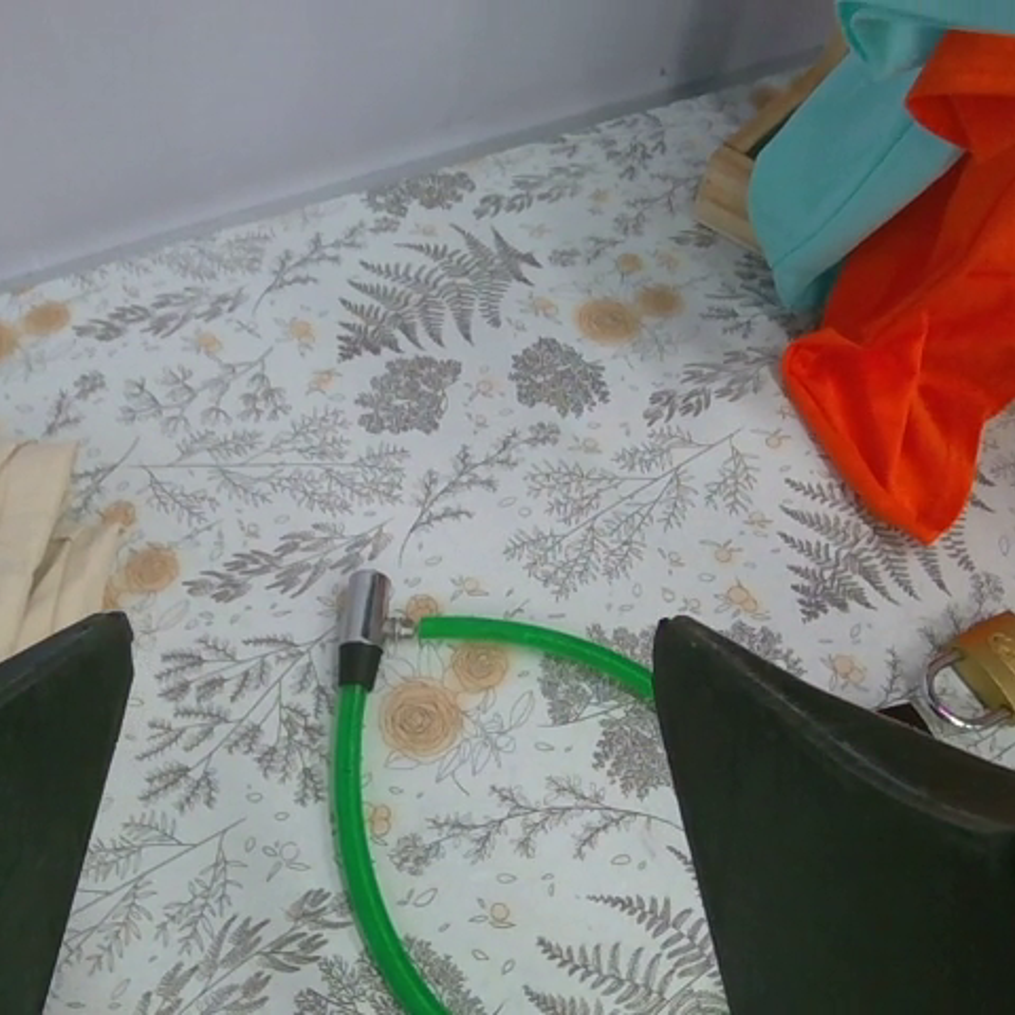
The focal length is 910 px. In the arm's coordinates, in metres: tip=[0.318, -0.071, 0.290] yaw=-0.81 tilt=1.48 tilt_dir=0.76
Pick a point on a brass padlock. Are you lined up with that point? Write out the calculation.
Brass padlock: at (1009, 665)
Where the gripper would land if it went straight down: (396, 942)
Offset right in the image ≈ 0.294 m
Offset up in the image ≈ 0.122 m
Image right, in the arm's axes = (cos(yaw), sin(yaw)) = (cos(-0.81), sin(-0.81)) = (0.689, -0.724)
Image up, in the arm's axes = (-sin(yaw), cos(yaw)) = (0.724, 0.689)
Move = offset right × image right + offset up × image up = 0.294 × (0.689, -0.724) + 0.122 × (0.724, 0.689) = (0.291, -0.129) m
New position = tip + move = (0.318, -0.071) + (0.291, -0.129) = (0.609, -0.200) m
Length of the move = √(0.291² + (-0.129)²) = 0.318 m
Lined up (within 0.02 m)? 0.318 ≥ 0.02, so no
